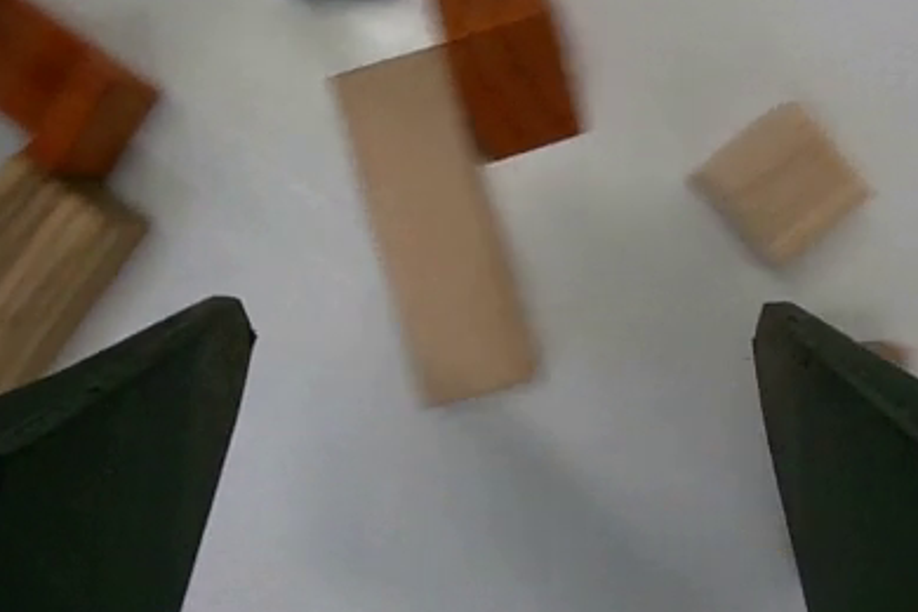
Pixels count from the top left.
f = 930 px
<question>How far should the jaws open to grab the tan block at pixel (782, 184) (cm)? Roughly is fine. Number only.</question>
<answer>3</answer>
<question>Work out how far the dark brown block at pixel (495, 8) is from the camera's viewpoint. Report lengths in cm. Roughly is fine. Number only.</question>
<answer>23</answer>
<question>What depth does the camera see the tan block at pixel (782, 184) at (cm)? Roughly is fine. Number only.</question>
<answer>22</answer>
